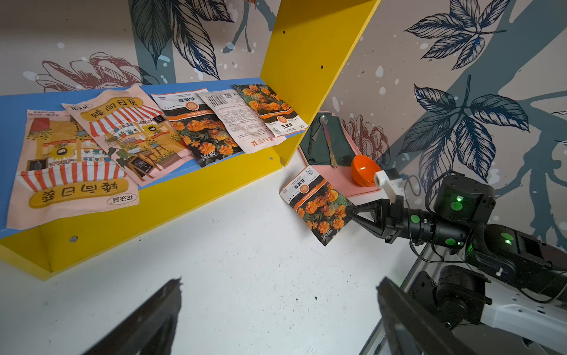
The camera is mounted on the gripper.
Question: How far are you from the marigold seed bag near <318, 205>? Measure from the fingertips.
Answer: roughly 39.5 centimeters

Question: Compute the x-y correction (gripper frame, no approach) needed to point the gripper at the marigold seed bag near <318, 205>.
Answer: right: 9.3 centimeters, down: 19.3 centimeters

